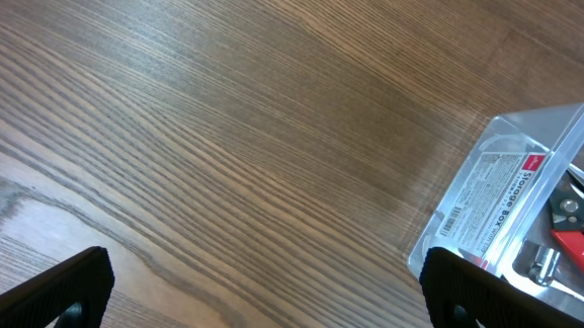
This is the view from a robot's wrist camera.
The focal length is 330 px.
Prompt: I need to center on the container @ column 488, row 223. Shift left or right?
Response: right

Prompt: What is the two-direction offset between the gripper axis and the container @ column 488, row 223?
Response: right 15.1 cm and down 7.4 cm

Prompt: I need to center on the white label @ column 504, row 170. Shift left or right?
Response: right

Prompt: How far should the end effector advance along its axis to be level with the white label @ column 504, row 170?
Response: 13.5 cm

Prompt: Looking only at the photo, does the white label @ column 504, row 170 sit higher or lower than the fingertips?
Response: higher

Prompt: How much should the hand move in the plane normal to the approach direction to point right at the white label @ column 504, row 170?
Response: right 17.1 cm and down 4.8 cm

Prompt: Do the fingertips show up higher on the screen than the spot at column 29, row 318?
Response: yes

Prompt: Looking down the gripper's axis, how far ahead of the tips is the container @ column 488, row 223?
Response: 10.8 cm

